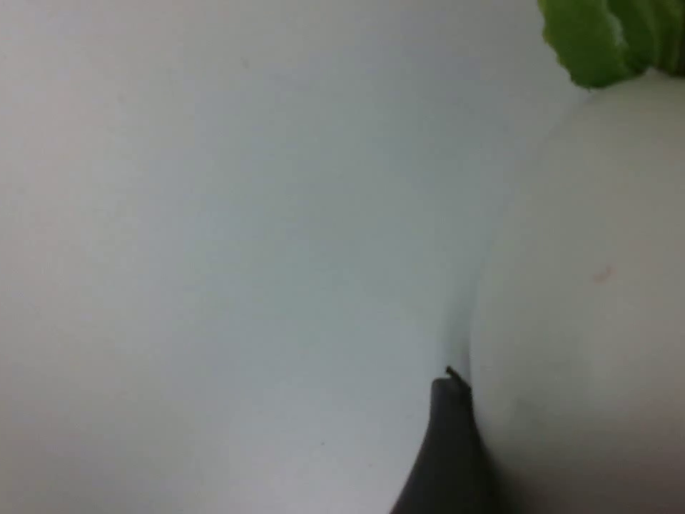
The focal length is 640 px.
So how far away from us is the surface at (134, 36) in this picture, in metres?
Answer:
Roughly 0.102 m.
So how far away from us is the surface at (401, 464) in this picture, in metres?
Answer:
Roughly 0.125 m.
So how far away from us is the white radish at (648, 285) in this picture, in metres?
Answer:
Roughly 0.075 m.
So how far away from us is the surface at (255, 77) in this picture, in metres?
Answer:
Roughly 0.103 m.
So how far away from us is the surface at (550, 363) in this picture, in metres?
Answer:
Roughly 0.081 m.
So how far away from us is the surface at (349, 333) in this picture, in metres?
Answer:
Roughly 0.116 m.
